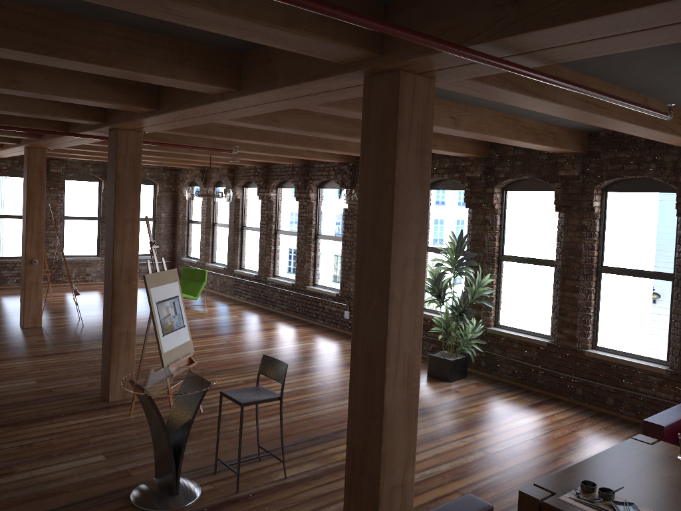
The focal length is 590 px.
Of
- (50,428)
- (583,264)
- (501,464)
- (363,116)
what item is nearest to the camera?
(363,116)

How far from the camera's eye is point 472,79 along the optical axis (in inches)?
139

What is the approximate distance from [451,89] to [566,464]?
3.87 metres

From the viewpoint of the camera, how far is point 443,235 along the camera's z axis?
30.7 feet

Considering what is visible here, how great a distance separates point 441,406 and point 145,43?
528 centimetres

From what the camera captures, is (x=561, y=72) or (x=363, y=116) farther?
(x=561, y=72)

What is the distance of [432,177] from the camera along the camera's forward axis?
9.23 m

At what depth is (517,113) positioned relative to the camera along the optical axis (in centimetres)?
616

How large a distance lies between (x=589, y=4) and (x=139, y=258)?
15.5 metres

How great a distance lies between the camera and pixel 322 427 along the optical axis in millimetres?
6211

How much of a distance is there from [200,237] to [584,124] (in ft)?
36.2

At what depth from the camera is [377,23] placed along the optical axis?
2.21m

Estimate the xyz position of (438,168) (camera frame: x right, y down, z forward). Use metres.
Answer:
(1.52, -0.92, 9.15)

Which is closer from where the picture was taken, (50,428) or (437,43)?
(437,43)

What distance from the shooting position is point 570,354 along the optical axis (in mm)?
7470

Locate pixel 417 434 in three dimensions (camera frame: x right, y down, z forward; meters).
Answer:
(0.81, 2.15, 6.13)

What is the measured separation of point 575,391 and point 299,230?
632 centimetres

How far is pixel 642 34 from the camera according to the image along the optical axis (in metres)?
2.35

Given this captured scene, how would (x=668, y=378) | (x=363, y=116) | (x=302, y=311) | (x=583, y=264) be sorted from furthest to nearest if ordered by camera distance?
(x=302, y=311) → (x=583, y=264) → (x=668, y=378) → (x=363, y=116)

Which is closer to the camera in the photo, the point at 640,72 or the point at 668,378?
the point at 640,72

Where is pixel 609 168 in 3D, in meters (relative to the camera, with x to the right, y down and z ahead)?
(3.23, -0.71, 7.07)

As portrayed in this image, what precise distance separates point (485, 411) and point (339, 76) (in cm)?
499

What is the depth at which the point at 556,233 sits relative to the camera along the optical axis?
7846mm
